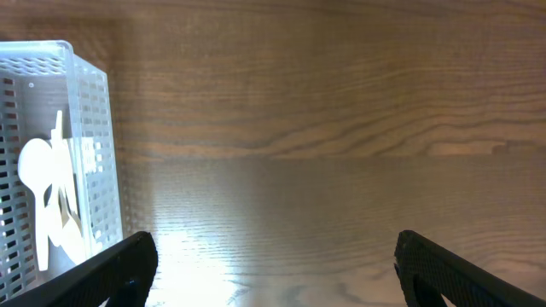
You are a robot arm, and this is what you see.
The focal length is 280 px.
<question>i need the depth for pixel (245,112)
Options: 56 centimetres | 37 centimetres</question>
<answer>37 centimetres</answer>
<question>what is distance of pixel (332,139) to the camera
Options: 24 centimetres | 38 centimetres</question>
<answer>38 centimetres</answer>
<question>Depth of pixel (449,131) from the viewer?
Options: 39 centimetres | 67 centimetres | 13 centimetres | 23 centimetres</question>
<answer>39 centimetres</answer>
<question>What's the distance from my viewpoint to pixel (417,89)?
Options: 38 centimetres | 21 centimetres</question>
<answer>38 centimetres</answer>
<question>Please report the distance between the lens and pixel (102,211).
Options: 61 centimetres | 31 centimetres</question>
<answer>31 centimetres</answer>
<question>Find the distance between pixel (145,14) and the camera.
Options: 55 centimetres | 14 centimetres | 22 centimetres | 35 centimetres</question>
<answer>35 centimetres</answer>
